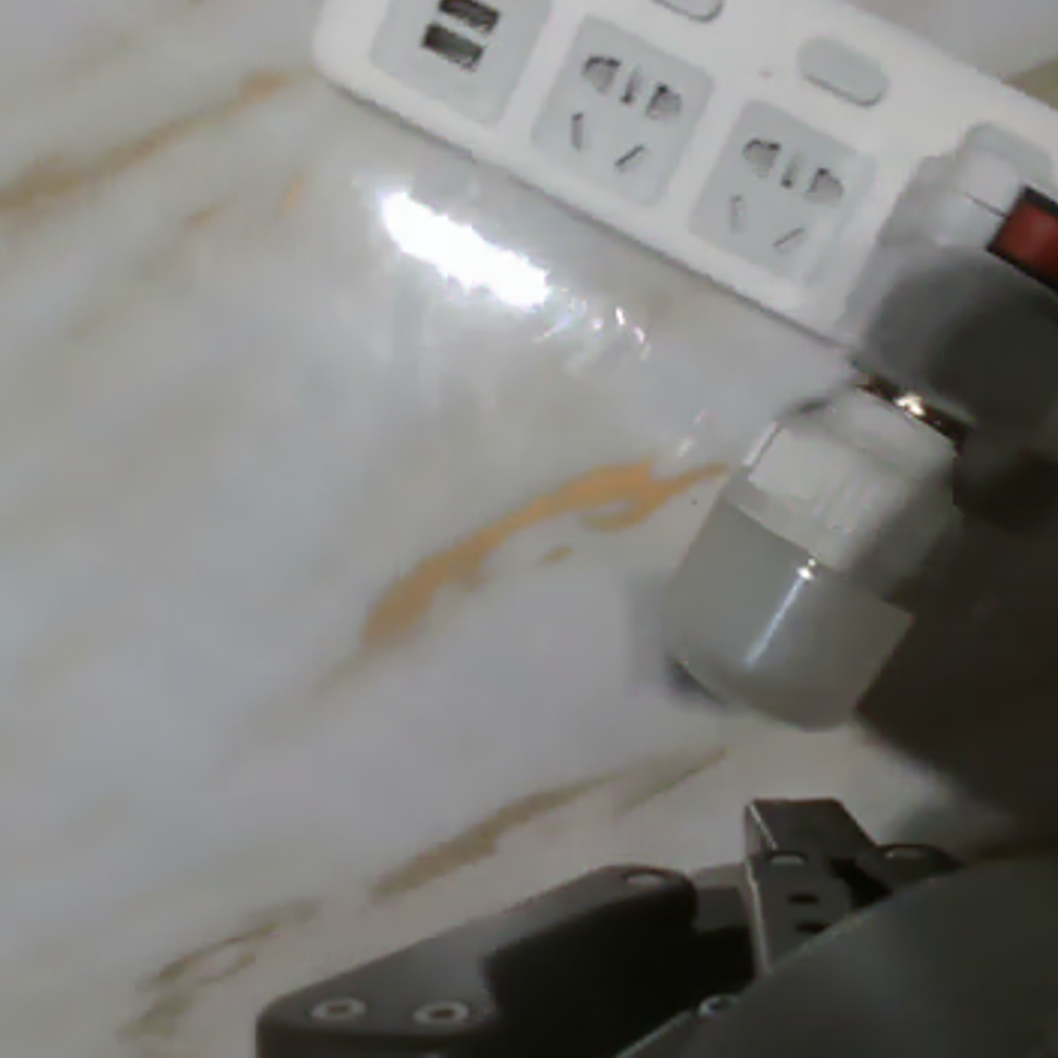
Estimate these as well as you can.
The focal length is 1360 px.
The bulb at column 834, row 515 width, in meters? around 0.041m
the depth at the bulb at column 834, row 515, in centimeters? around 27.0cm
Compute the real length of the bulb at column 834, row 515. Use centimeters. around 6.9cm
